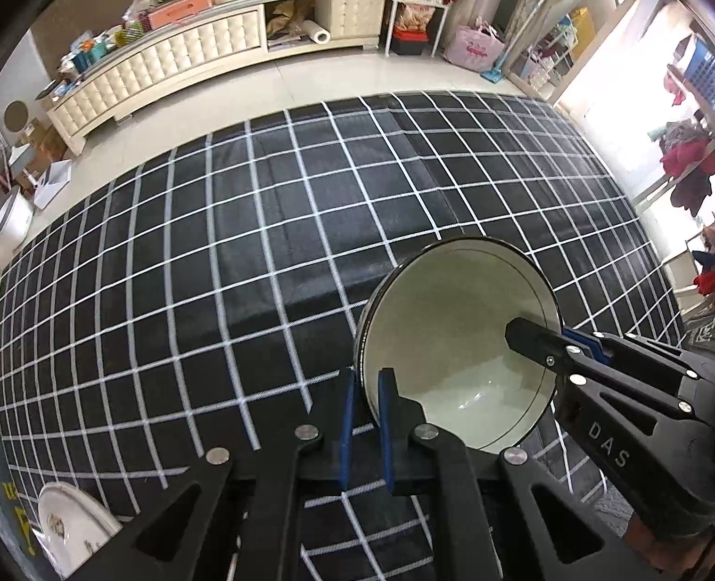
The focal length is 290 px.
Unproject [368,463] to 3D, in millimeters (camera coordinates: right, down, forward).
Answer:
(8, 130, 189)

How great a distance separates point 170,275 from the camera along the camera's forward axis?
0.228 m

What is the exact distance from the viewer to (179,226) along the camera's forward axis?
0.245 meters

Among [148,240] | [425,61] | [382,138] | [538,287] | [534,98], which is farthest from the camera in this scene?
[425,61]

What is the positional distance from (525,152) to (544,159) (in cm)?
3.4

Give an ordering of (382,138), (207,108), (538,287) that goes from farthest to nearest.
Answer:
(207,108) → (382,138) → (538,287)

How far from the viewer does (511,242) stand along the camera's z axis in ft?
0.872

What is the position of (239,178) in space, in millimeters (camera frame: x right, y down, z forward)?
(-124, -118, 268)

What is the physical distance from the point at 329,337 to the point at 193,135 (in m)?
1.089

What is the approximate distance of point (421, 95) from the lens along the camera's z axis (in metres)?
0.344

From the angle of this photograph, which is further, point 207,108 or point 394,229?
point 207,108

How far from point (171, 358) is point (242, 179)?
0.187 m

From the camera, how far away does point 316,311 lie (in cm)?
22.7

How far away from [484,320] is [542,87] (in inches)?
84.68

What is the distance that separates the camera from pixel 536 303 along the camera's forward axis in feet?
0.413

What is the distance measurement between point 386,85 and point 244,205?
114.4 cm

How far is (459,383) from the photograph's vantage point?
0.467 feet

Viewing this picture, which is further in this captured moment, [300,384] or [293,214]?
[293,214]

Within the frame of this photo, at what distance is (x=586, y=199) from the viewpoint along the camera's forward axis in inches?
12.19

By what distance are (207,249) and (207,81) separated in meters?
1.395

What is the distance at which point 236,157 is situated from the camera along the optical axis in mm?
279

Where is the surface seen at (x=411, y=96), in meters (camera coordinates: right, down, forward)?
(0.075, -0.278, 0.340)

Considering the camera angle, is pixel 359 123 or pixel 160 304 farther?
pixel 359 123
